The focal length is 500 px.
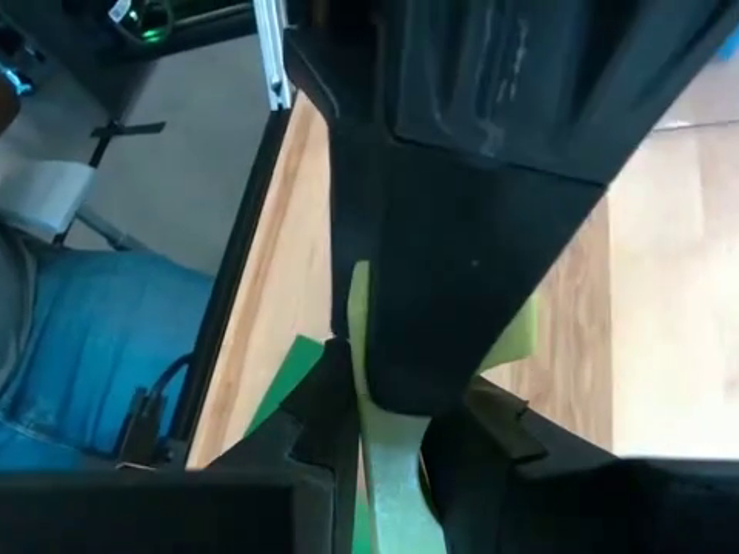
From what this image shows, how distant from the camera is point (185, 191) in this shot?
5.494 feet

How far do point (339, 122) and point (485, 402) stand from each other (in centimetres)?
7.0

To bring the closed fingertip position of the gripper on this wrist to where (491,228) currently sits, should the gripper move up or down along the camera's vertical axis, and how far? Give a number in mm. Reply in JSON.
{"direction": "up", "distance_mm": 25}

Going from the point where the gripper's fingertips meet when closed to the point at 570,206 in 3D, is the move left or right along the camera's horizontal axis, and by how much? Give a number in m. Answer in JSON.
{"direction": "right", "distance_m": 0.021}

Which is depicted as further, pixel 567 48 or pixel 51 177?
pixel 51 177

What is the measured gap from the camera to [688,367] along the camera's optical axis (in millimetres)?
235

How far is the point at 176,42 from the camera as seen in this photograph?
0.509 m

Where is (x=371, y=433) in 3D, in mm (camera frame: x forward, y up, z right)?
(83, -26, 0)

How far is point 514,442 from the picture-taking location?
0.065 meters

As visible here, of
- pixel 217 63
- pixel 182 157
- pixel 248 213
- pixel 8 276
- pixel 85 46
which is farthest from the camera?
pixel 217 63

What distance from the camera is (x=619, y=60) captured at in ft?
0.178

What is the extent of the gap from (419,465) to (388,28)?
6.8 cm

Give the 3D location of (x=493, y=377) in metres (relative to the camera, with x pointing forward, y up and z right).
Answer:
(0.263, -0.052, 0.064)

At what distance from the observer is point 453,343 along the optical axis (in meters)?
0.071

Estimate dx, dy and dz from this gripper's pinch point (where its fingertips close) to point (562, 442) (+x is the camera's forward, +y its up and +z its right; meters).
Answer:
(-0.043, -0.002, 0.021)

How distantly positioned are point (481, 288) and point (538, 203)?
0.042 feet

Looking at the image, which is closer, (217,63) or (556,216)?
(556,216)

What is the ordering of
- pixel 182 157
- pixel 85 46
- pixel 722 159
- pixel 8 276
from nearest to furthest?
pixel 722 159 → pixel 85 46 → pixel 8 276 → pixel 182 157

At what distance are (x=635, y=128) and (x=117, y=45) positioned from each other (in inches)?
23.30

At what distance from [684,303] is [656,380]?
4.1cm

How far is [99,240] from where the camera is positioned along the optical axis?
2.676 feet

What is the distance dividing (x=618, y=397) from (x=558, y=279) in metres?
0.067

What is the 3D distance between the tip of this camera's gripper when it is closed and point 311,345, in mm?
186

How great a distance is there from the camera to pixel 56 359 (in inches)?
23.57

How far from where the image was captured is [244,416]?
0.987ft

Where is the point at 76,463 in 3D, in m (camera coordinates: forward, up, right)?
(0.609, -0.236, -0.370)

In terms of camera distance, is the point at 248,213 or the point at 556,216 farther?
the point at 248,213
